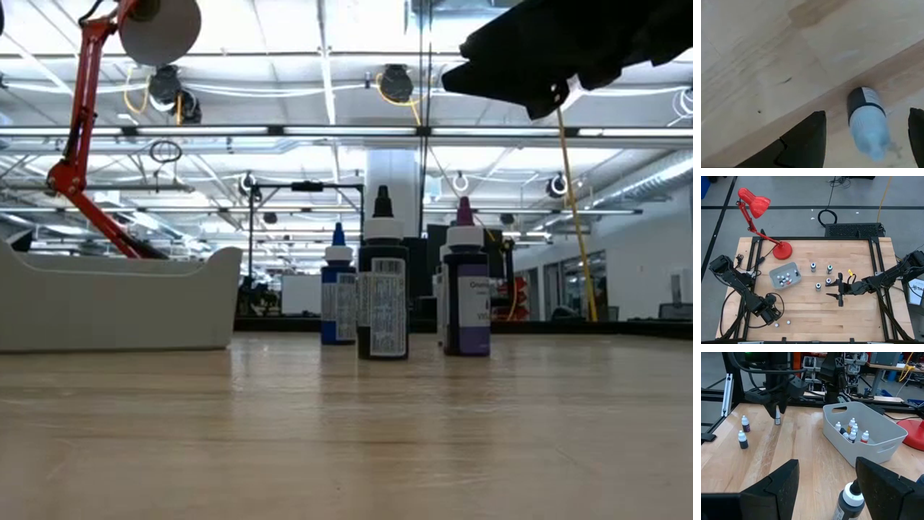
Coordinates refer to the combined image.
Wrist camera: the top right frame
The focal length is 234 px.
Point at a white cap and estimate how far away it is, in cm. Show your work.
Position in the image: (868, 122)
Opposite edges: (864, 106), (875, 160)
Apparent size = √((875 - 864)² + (160 - 106)²) = 55 px
Real size ≈ 2.4 cm
Depth = focal length × real size / apparent size = 234 × 2.4 / 55 = 10.2 cm
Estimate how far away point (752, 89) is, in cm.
13.6
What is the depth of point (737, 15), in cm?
12.1
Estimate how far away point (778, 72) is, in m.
0.132
